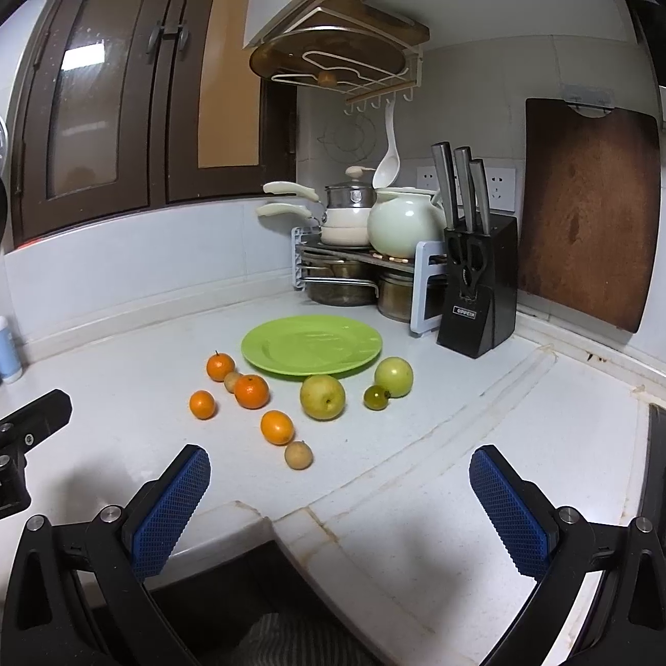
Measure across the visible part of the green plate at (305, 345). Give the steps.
True size ≈ 21.6 cm
Opposite edges: (241, 349), (381, 341)
Size in the image = sqrt((381 - 241)^2 + (349 - 341)^2) = 140 px
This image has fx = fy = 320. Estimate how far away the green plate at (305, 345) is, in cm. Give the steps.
Depth = focal length * true size / size in the image = 320 * 21.6 / 140 = 49.4 cm
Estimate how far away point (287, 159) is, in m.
0.741
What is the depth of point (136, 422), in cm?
32.3
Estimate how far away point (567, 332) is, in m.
0.484
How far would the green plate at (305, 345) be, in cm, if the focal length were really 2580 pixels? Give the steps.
Depth = focal length * true size / size in the image = 2580 * 21.6 / 140 = 398.1 cm
